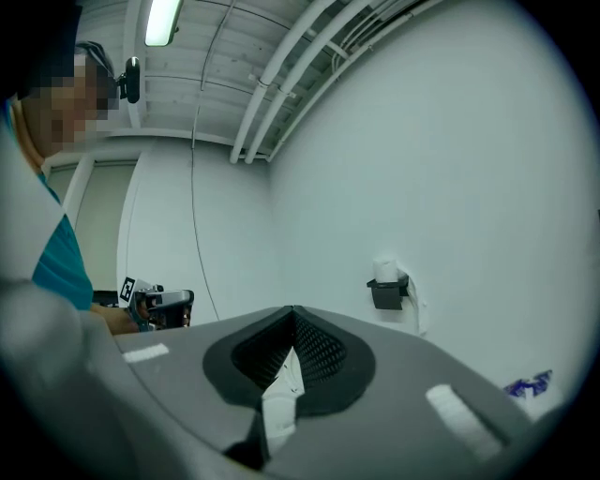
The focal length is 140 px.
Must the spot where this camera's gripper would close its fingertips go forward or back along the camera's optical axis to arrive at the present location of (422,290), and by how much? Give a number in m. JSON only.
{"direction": "forward", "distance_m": 0.355}

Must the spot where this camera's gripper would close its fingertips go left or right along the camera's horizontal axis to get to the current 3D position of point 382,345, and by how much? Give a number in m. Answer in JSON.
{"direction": "right", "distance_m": 0.045}

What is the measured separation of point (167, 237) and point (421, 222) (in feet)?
5.158

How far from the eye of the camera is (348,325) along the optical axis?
73 millimetres

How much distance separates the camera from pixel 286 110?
1.137 m

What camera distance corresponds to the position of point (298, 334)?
9.2 cm

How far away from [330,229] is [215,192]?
107.5 centimetres

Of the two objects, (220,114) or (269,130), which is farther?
(269,130)

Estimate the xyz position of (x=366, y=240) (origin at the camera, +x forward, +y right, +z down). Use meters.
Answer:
(0.679, 0.334, 0.017)

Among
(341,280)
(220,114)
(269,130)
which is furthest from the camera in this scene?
(269,130)

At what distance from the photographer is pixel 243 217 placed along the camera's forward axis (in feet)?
4.134

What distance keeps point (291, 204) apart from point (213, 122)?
118.2cm

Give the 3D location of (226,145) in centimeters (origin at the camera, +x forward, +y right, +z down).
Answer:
(132.2, -82.2, -102.1)

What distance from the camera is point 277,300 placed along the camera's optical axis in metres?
1.235

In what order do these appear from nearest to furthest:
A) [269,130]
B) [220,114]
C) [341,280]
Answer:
[341,280], [220,114], [269,130]

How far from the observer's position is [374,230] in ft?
2.103

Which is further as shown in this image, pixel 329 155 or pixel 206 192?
pixel 206 192

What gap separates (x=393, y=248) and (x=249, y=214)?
119.3 centimetres

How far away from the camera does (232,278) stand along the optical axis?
1078mm

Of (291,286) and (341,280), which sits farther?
(291,286)

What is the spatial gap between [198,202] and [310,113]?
1201 millimetres

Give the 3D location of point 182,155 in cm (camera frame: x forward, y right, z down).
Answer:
(102.8, -114.3, -79.7)

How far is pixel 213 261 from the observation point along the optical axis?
40.58 inches

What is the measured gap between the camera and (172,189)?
94.5 centimetres

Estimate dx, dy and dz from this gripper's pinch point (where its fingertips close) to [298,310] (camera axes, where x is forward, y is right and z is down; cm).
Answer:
(-0.8, 0.6, 0.2)

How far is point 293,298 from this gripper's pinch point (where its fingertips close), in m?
1.190

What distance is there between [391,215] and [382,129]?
0.435 meters
